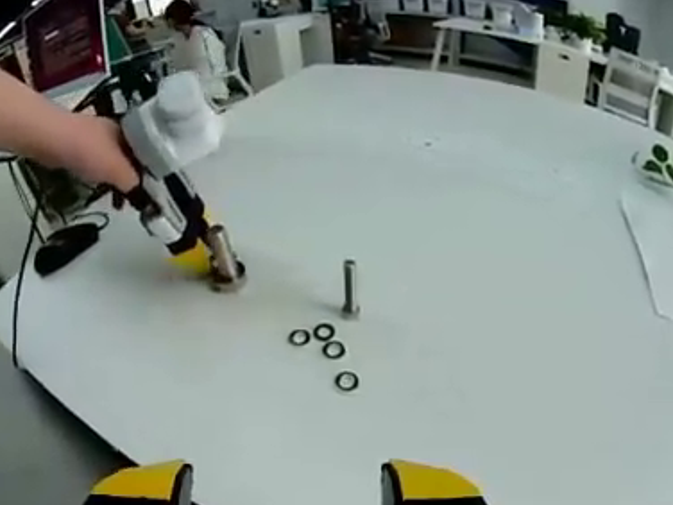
Question: Depth estimate for the point at column 158, row 486, please.
a: 0.04 m b: 0.08 m
Answer: b

Question: Depth of the point at column 400, row 310 from the viewer?
a: 0.34 m b: 0.10 m c: 0.19 m d: 0.06 m
Answer: a

Question: What is the distance between the camera and the point at column 314, row 486?
a: 0.13 m b: 0.22 m
Answer: b

